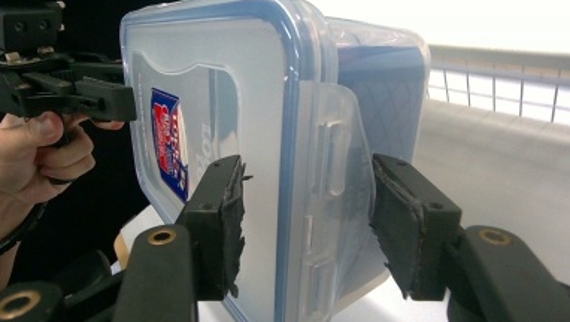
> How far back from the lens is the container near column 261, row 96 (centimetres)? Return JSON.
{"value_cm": 9.3}
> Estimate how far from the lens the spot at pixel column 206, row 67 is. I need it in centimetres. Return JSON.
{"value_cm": 13.2}
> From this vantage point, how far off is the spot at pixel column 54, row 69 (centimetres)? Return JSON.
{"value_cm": 25.0}
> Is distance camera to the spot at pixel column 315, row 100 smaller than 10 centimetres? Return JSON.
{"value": true}
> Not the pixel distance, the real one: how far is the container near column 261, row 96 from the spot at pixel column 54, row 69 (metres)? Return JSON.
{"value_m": 0.241}
